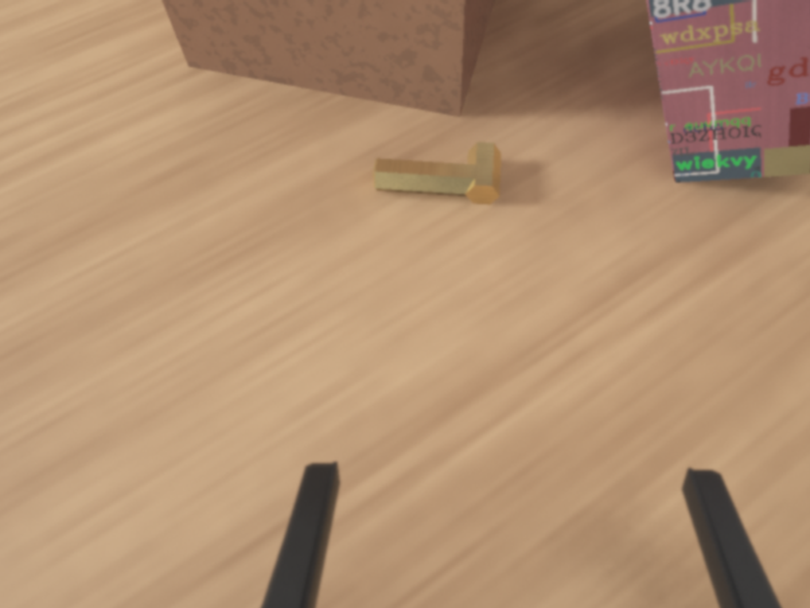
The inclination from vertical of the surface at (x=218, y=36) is 0 degrees.
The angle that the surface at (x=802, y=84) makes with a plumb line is 0 degrees.
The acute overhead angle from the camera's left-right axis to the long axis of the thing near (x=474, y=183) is 6 degrees.
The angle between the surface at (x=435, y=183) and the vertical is 30 degrees.
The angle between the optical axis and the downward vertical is 29 degrees.
